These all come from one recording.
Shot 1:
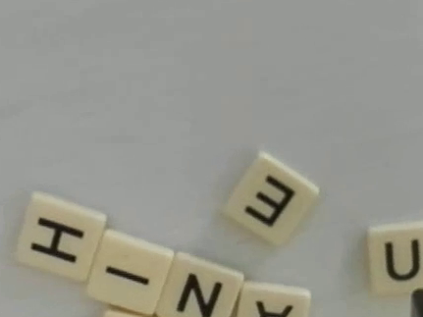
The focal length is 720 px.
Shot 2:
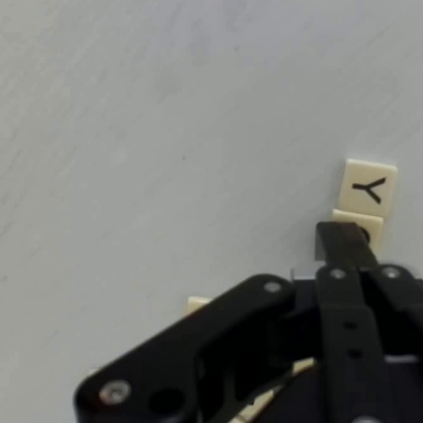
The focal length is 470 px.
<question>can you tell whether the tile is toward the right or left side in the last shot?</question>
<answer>right</answer>
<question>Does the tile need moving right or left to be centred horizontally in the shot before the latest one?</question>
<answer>right</answer>
